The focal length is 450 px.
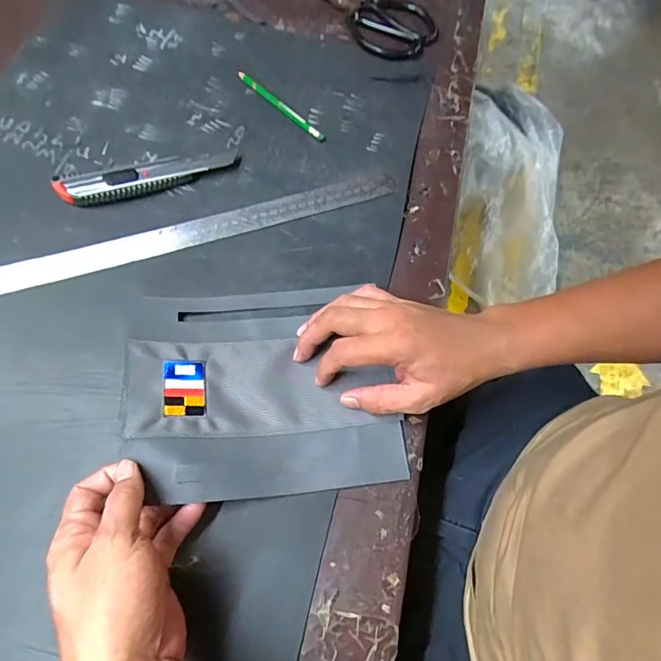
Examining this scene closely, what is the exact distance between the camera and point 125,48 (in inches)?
21.12

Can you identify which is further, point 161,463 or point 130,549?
point 161,463

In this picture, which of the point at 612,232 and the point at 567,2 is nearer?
the point at 612,232

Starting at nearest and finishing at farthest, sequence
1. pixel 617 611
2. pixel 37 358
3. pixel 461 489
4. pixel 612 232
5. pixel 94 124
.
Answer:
pixel 617 611, pixel 37 358, pixel 461 489, pixel 94 124, pixel 612 232

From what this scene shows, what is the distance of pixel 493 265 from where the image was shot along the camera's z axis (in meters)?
1.32

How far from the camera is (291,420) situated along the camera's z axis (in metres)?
0.37

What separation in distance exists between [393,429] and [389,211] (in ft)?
0.72

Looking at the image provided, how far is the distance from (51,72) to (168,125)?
0.15 metres

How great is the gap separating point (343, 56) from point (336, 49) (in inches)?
0.57

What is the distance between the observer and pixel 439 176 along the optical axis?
1.589ft

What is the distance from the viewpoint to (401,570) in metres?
0.33

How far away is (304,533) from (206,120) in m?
0.43

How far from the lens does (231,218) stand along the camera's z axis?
1.449ft

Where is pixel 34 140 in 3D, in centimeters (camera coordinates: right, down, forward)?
(-31.1, -20.0, 46.8)

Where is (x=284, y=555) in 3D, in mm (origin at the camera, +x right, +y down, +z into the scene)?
(-34, 165, 327)

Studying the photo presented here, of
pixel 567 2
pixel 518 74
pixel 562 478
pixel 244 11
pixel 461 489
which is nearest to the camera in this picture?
pixel 562 478

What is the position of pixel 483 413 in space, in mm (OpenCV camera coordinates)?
(161, 88, 469)

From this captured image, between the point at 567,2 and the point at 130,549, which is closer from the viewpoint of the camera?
the point at 130,549

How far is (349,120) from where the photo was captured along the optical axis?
50.5cm

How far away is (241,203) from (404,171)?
6.98 inches

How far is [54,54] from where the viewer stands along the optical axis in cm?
52.2

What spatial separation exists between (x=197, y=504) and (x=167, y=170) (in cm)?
32.2

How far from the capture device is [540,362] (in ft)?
1.17
